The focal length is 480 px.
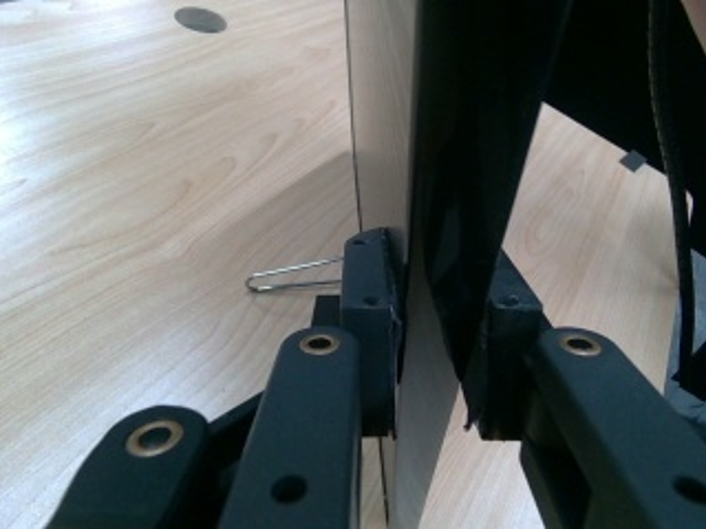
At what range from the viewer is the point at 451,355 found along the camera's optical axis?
83 mm

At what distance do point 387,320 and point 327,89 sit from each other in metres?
0.420

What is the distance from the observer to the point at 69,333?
9.77 inches

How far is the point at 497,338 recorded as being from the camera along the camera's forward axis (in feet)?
0.252

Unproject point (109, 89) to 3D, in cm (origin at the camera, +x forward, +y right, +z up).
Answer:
(37.5, -18.8, 13.6)

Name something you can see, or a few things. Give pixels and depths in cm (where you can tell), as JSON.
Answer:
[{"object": "metal clip", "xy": [290, 274], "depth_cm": 30.9}, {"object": "board", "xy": [387, 122]}]

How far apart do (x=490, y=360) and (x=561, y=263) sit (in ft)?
1.134

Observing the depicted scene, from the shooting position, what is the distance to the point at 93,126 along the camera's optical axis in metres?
0.345

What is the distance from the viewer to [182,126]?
370 mm

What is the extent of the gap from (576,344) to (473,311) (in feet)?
0.055

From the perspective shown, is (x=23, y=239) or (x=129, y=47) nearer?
(x=23, y=239)

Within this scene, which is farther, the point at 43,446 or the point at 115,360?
the point at 115,360

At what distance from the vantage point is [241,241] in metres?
0.315

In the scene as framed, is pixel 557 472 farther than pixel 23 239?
No

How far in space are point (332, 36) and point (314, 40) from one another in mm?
28

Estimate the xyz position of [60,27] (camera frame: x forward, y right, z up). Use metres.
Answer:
(0.408, -0.245, 0.199)

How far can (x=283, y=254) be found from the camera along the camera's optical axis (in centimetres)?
31.7

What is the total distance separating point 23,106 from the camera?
339mm
